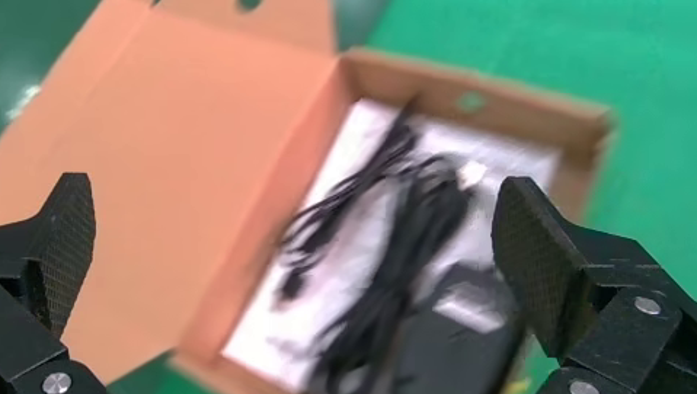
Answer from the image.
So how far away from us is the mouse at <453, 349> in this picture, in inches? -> approx. 14.3 in
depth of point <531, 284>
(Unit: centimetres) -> approx. 14.6 cm
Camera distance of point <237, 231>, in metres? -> approx. 0.403 m
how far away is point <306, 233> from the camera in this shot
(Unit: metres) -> approx. 0.420 m
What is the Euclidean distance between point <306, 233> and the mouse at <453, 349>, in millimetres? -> approx. 118 mm
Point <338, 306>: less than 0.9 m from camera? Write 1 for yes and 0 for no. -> 1
